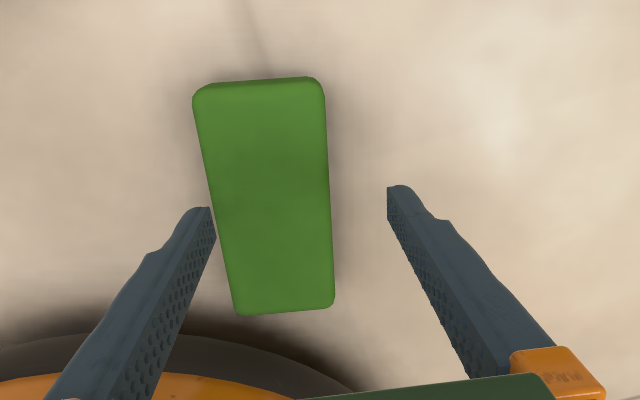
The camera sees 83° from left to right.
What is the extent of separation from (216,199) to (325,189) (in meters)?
0.058

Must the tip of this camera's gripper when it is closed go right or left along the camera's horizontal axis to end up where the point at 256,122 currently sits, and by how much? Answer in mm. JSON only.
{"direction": "left", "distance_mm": 21}

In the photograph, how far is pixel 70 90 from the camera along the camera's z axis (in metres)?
0.192

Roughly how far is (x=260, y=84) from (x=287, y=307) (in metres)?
0.131

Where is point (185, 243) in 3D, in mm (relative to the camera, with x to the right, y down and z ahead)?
(-49, 16, 133)

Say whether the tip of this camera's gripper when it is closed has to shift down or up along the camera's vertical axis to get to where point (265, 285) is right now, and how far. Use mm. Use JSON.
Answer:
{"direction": "down", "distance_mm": 45}

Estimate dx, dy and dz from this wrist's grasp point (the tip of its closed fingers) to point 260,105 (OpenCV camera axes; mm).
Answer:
(-19, -50, 2)

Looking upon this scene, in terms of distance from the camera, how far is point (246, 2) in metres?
0.180

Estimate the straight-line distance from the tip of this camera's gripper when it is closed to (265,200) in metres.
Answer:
0.031

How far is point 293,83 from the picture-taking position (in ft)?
0.563

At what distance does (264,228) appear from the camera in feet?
0.650

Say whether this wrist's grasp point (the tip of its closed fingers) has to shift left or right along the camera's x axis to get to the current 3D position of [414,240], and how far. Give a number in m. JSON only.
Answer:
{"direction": "right", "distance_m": 0.042}

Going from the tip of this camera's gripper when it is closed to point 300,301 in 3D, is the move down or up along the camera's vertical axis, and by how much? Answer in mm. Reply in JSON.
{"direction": "down", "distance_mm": 56}

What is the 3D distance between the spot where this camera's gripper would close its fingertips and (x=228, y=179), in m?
0.044

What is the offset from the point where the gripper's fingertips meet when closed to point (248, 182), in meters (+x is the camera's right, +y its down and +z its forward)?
(-0.028, -0.015, 0.018)

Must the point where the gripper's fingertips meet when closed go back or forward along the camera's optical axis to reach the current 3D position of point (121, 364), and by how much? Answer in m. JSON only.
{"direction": "back", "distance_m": 0.085}

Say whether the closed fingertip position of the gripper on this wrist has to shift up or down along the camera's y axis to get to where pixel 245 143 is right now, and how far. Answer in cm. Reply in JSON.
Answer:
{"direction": "up", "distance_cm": 3.4}

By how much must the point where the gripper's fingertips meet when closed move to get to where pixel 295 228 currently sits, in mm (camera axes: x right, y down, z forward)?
(-4, 10, 31)

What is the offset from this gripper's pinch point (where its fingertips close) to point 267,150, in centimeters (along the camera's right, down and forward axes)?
(-1.7, -3.0, 1.2)

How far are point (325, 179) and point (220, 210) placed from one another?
58 millimetres
